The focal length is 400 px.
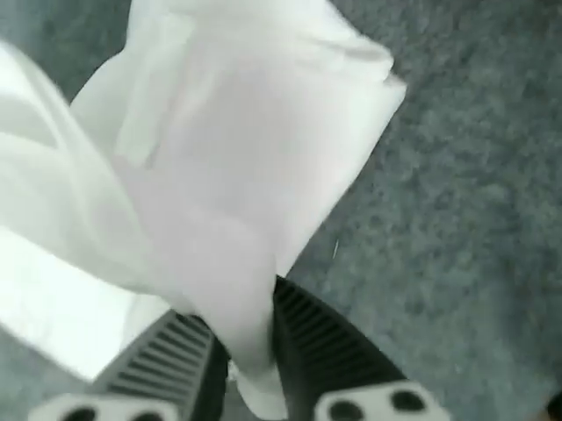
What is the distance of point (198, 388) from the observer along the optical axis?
0.266 feet

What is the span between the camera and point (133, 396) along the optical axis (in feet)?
0.255

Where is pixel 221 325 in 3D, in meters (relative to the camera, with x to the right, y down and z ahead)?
(-0.014, 0.032, 0.110)

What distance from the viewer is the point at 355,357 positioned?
0.290 ft

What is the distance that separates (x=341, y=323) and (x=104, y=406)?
0.184 ft

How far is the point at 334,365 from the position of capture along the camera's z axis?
8.6 centimetres

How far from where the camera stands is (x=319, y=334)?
96 millimetres

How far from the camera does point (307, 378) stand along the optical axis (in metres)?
0.083

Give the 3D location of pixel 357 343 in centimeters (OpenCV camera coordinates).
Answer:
(2.0, 3.1, 9.3)

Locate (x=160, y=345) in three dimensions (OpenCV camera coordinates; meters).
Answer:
(-0.026, 0.032, 0.093)

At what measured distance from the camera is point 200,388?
8.1 cm

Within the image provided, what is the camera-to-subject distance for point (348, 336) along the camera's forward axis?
9.5 centimetres

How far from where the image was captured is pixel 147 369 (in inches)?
3.34
